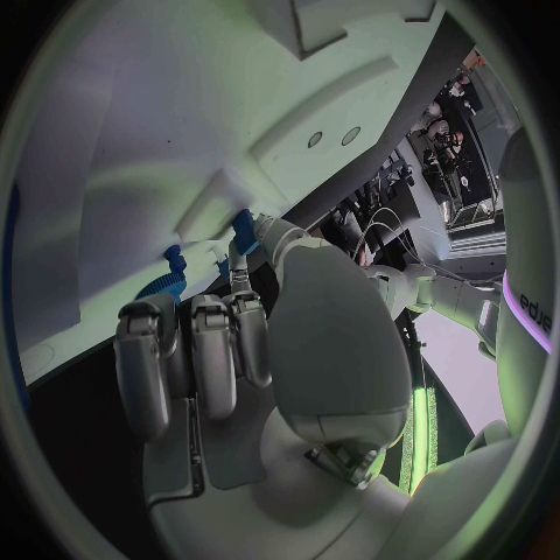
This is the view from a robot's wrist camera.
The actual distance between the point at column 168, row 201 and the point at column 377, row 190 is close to 1449 millimeters.
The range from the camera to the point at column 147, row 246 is 83 millimeters.
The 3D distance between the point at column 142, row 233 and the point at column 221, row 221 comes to 57 millimeters.
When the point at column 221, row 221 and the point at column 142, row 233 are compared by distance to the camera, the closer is the point at column 142, row 233.
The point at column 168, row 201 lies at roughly 69 millimeters from the camera.
